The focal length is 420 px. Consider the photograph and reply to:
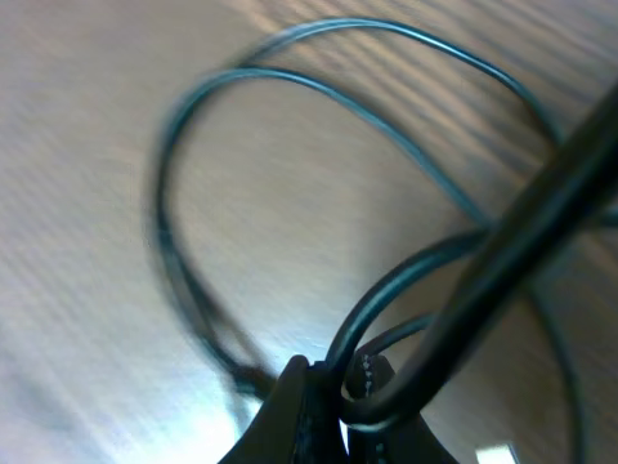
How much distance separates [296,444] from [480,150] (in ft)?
0.494

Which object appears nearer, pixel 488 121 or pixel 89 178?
pixel 488 121

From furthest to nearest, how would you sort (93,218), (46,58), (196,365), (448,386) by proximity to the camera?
(46,58)
(93,218)
(196,365)
(448,386)

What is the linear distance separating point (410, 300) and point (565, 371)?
0.064m

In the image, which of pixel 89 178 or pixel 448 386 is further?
pixel 89 178

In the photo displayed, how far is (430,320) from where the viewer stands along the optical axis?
0.543 ft

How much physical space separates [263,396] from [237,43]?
0.537 feet

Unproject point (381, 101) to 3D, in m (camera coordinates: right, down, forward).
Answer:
(0.033, -0.059, 0.187)

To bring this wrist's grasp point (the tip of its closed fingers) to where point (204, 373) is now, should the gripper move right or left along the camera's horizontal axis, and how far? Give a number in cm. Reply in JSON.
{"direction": "left", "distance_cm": 5.0}

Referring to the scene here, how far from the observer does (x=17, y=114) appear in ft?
0.730

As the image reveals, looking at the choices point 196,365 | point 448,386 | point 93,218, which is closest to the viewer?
point 448,386

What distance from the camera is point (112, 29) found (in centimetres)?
22.2

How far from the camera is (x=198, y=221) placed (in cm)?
19.2

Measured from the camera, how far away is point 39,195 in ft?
0.692

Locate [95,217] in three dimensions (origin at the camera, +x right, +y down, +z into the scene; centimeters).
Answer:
(-9.9, -0.7, 20.3)

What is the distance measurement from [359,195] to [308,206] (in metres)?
0.023

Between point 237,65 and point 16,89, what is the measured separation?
0.119m

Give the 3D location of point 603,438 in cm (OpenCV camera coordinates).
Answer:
(10.9, 7.7, 14.5)

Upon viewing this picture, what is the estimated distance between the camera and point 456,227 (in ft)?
0.559

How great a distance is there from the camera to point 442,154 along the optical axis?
0.177 metres

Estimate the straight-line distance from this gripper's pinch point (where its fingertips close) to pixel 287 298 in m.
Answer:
0.085

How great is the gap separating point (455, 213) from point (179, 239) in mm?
121

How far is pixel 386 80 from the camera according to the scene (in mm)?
188

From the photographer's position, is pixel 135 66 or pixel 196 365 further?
pixel 135 66

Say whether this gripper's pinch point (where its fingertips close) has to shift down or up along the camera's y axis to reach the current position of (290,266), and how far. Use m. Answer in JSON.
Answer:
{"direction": "up", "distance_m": 0.019}

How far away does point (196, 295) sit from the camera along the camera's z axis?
18.6 centimetres

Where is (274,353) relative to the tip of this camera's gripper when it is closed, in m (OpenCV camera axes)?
(-0.020, 0.017, 0.080)
